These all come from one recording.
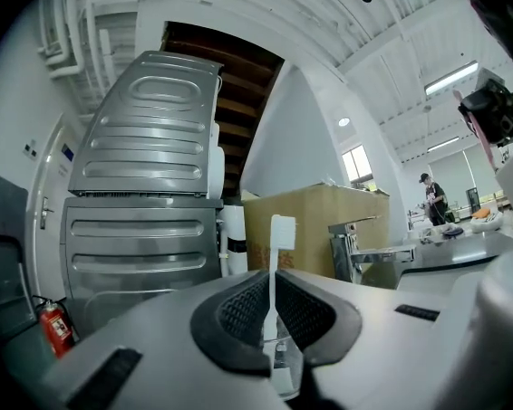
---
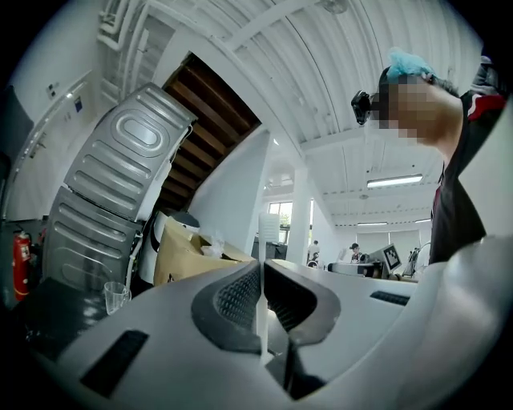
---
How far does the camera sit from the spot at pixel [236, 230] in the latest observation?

116.5cm

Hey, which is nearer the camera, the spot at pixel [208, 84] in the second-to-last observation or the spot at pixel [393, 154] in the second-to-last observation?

the spot at pixel [208, 84] in the second-to-last observation

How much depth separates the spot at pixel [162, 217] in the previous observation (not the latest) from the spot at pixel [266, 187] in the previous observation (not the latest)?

131.7cm

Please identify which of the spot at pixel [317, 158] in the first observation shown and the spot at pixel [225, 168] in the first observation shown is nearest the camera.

the spot at pixel [317, 158] in the first observation shown

